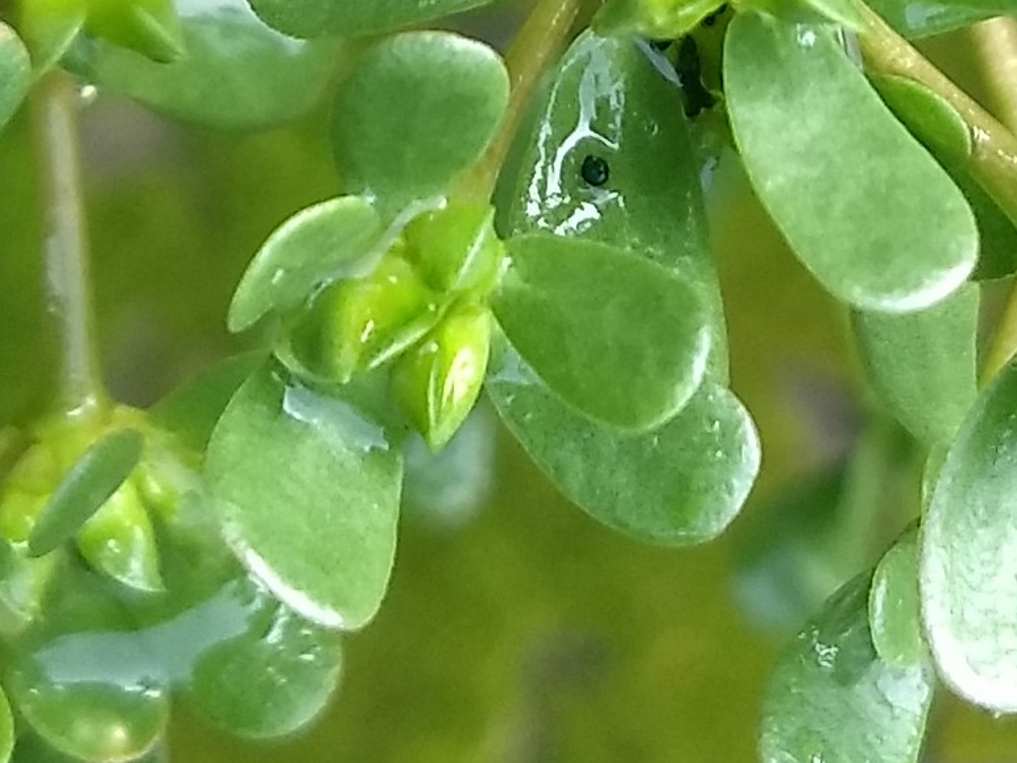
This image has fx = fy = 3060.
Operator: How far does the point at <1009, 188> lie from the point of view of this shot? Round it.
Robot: 14 centimetres
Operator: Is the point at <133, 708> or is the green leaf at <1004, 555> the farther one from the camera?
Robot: the point at <133, 708>
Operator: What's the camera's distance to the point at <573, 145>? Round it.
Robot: 15 centimetres
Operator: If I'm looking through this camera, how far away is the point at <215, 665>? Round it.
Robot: 16 centimetres
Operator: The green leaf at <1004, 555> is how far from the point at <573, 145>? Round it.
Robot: 3 centimetres
